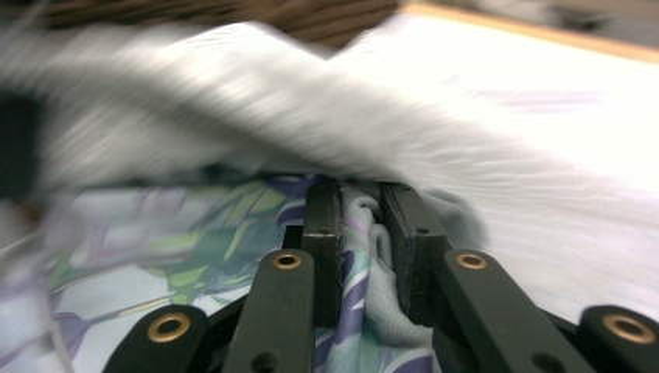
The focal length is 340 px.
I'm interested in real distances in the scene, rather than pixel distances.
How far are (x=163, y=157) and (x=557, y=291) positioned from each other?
0.570ft

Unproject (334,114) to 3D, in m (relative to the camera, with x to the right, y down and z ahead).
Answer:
(0.002, -0.025, 0.119)

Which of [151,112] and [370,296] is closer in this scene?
[370,296]

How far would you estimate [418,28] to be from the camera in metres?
0.33

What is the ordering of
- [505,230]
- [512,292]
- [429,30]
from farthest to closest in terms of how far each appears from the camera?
[429,30]
[505,230]
[512,292]

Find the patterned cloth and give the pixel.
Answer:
(154, 240)

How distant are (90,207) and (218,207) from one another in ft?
0.21

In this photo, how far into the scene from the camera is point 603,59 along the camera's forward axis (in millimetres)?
276

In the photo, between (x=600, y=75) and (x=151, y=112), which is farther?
(x=600, y=75)

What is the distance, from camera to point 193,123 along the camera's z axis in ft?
0.38

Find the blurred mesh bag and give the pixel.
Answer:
(271, 101)

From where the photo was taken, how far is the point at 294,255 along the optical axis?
0.07 meters

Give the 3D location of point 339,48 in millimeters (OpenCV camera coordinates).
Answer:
(9, -118, 291)

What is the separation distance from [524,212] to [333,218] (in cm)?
13.3

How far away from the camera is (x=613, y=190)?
18.1cm

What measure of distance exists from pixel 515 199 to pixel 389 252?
0.12 metres

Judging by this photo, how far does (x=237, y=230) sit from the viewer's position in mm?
133

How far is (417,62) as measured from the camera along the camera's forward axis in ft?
0.93

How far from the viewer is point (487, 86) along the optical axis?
0.25 metres
